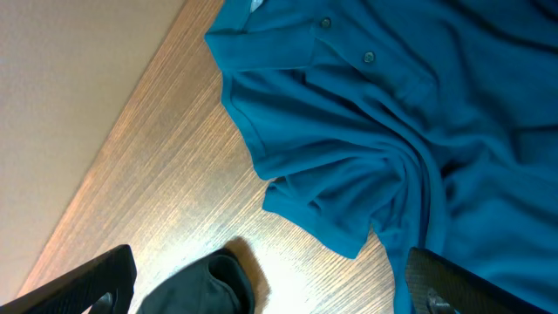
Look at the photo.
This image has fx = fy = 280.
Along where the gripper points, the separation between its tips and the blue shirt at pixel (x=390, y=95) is 21cm.
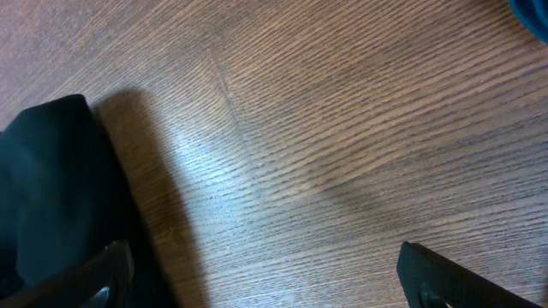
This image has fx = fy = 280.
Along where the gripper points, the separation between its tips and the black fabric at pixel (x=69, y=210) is 7cm.
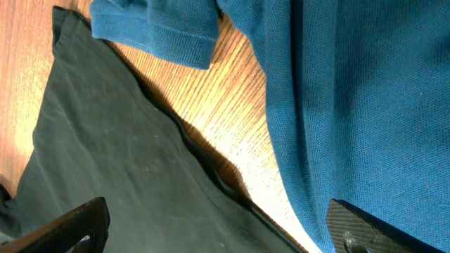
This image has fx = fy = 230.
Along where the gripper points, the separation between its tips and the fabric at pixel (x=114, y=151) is 12cm.
